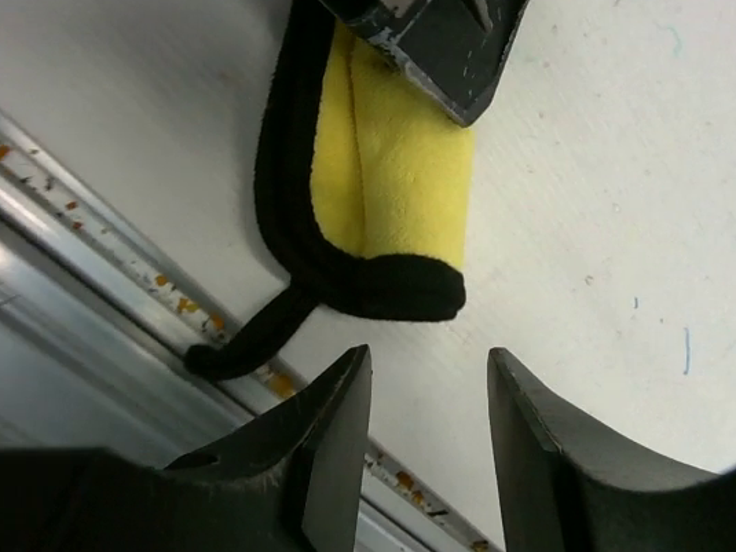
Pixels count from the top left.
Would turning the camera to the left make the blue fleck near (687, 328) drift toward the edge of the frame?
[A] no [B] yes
B
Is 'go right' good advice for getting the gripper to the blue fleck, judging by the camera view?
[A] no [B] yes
B
